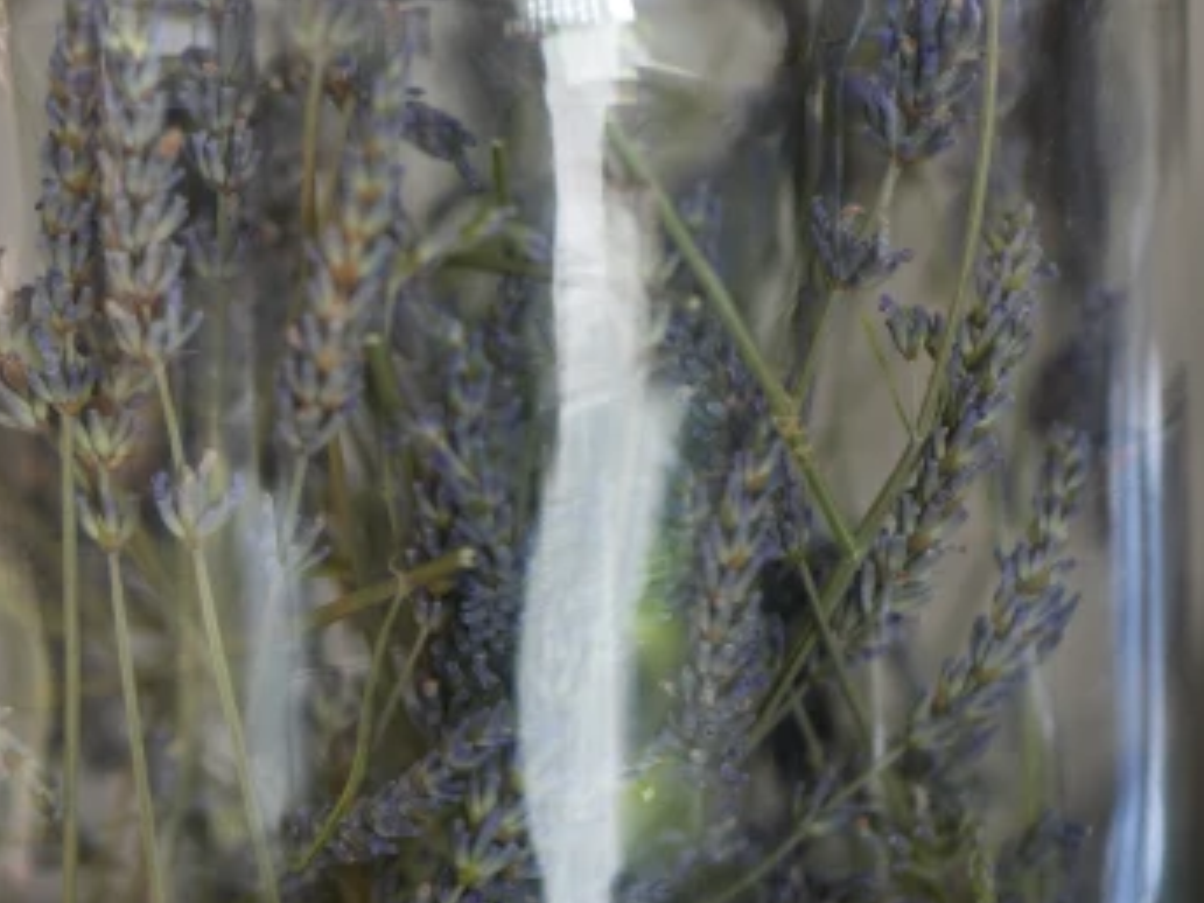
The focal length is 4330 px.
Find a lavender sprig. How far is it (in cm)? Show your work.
Location: (953, 432)
Edges: (869, 649), (1030, 211)
Span in the image = √((1030 − 869)² + (649 − 211)²) = 467 px
Actual span ≈ 4.2 cm
Distance = focal length × actual span / span in the image = 4330 × 4.2 / 467 = 38.9 cm
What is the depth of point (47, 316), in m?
0.385
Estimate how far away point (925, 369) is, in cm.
39.6
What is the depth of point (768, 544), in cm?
38.9
